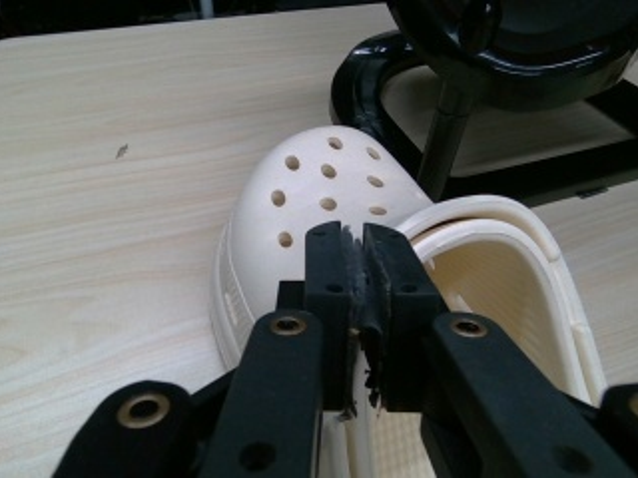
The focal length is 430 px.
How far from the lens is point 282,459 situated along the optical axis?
0.05 meters

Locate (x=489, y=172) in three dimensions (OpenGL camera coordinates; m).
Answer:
(0.112, 0.044, -0.286)

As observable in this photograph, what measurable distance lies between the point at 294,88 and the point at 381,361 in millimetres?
328

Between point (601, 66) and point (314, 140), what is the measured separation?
0.429 ft

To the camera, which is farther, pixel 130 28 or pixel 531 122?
pixel 130 28

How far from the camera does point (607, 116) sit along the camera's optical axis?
0.36 meters

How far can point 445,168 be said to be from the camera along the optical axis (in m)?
0.23

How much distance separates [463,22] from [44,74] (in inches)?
14.05

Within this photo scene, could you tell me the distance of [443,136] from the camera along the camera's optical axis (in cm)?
21.7

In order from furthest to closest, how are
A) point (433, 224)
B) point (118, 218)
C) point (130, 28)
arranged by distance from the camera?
point (130, 28) > point (118, 218) > point (433, 224)

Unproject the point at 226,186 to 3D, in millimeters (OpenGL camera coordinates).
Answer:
(-61, 35, -283)

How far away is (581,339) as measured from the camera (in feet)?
0.54

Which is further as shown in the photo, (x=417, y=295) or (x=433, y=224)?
(x=433, y=224)

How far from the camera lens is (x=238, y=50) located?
417 millimetres

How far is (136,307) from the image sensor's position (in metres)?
0.22

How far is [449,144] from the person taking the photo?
0.721 feet

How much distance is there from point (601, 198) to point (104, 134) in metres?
0.35

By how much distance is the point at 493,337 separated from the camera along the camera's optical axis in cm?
7.3

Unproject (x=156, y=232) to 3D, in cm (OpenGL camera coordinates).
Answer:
(-9.5, 0.4, -25.3)

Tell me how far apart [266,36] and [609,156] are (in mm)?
329

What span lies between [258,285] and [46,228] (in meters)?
0.16

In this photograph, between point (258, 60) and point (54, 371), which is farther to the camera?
point (258, 60)

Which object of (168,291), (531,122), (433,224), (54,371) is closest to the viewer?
(433,224)
